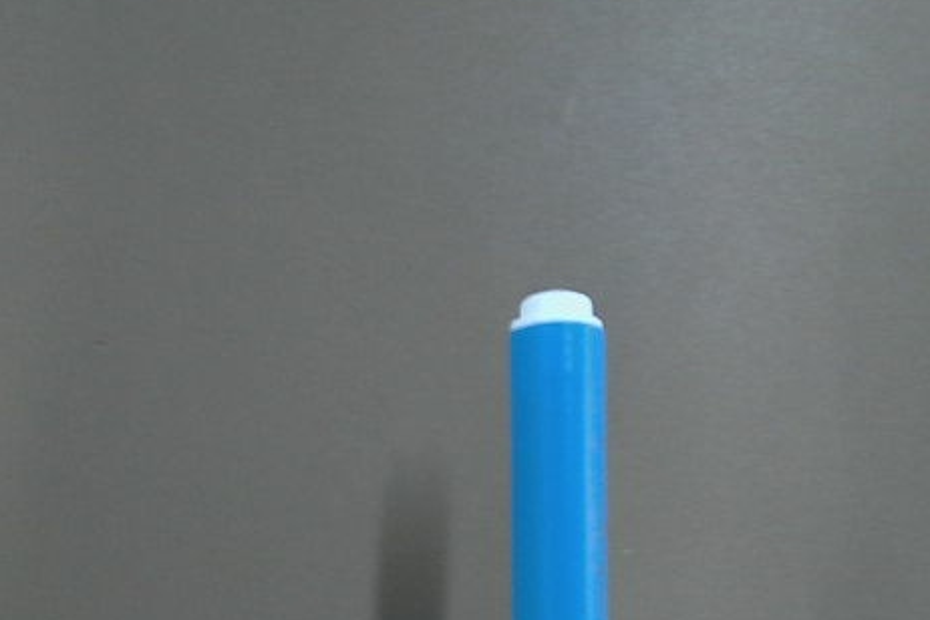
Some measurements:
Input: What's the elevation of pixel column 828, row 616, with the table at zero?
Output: Its height is 0 cm.
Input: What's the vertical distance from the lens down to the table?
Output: The camera is at 22 cm.
